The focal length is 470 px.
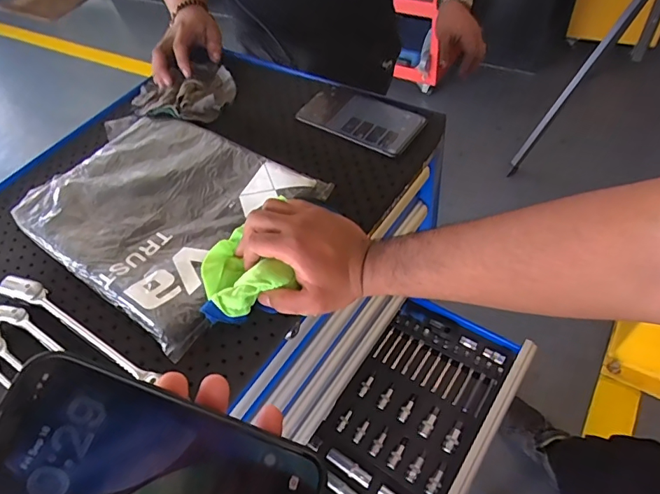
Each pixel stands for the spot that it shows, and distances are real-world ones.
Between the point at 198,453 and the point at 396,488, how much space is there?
58.4cm

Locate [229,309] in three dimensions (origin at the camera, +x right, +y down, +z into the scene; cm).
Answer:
(-9.2, 5.7, 42.2)

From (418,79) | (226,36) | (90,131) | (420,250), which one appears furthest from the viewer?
(418,79)

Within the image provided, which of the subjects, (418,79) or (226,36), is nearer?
(226,36)

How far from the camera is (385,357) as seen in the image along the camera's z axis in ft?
2.73

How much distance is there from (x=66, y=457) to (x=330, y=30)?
1.03m

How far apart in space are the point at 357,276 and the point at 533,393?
1.16 meters

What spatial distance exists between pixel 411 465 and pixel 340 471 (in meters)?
0.11

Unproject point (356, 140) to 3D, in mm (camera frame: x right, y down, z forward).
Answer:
(34, -135, 587)

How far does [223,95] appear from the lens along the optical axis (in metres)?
0.69

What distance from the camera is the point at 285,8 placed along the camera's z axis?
3.374 feet

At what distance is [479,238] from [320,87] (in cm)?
38.6

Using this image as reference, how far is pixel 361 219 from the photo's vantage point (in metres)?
0.52

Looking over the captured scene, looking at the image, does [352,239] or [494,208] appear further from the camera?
[494,208]

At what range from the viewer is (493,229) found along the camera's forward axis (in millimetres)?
360

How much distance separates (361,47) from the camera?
42.52 inches

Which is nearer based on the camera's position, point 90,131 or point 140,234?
point 140,234

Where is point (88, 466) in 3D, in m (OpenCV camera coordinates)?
(-0.100, 0.090, 0.191)

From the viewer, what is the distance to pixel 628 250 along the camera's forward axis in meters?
0.28

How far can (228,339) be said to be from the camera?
443 mm

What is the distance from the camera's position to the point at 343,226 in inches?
18.48

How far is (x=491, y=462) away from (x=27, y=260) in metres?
1.12

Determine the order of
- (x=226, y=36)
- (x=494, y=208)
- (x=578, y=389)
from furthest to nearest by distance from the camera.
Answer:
(x=494, y=208) → (x=578, y=389) → (x=226, y=36)
